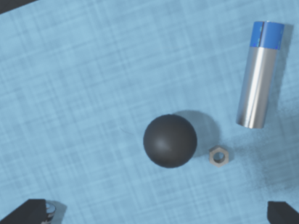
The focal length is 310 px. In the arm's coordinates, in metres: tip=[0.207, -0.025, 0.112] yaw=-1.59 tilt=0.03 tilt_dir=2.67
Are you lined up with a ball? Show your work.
Ball: at (169, 140)
Spot straight below the gripper: (159, 161)
Offset right in the image ≈ 0.006 m
Offset up in the image ≈ 0.014 m
Image right, in the arm's axes = (cos(yaw), sin(yaw)) = (cos(-1.59), sin(-1.59)) = (-0.019, -1.000)
Image up, in the arm's axes = (-sin(yaw), cos(yaw)) = (1.000, -0.019)
Move = offset right × image right + offset up × image up = 0.006 × (-0.019, -1.000) + 0.014 × (1.000, -0.019) = (0.014, -0.006) m
Goal = tip + move = (0.207, -0.025) + (0.014, -0.006) = (0.221, -0.031) m
Length of the move = √(0.014² + (-0.006)²) = 0.015 m
Lined up (within 0.02 m)? 0.015 < 0.02, so yes
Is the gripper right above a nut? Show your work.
Nut: at (222, 160)
Spot straight below the gripper: (159, 161)
Offset right in the image ≈ 0.042 m
Offset up in the image ≈ -0.009 m
Image right, in the arm's axes = (cos(yaw), sin(yaw)) = (cos(-1.59), sin(-1.59)) = (-0.019, -1.000)
Image up, in the arm's axes = (-sin(yaw), cos(yaw)) = (1.000, -0.019)
Move = offset right × image right + offset up × image up = 0.042 × (-0.019, -1.000) + (-0.009) × (1.000, -0.019) = (-0.010, -0.042) m
Goal = tip + move = (0.207, -0.025) + (-0.010, -0.042) = (0.197, -0.067) m
Length of the move = √((-0.010)² + (-0.042)²) = 0.043 m
Lined up (within 0.02 m)? 0.043 ≥ 0.02, so no
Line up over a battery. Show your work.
Battery: at (259, 74)
Spot straight below the gripper: (159, 161)
Offset right in the image ≈ 0.060 m
Offset up in the image ≈ 0.051 m
Image right, in the arm's axes = (cos(yaw), sin(yaw)) = (cos(-1.59), sin(-1.59)) = (-0.019, -1.000)
Image up, in the arm's axes = (-sin(yaw), cos(yaw)) = (1.000, -0.019)
Move = offset right × image right + offset up × image up = 0.060 × (-0.019, -1.000) + 0.051 × (1.000, -0.019) = (0.050, -0.061) m
Goal = tip + move = (0.207, -0.025) + (0.050, -0.061) = (0.257, -0.086) m
Length of the move = √(0.050² + (-0.061)²) = 0.079 m
Lined up before the move (within 0.02 m)? 0.079 ≥ 0.02, so no
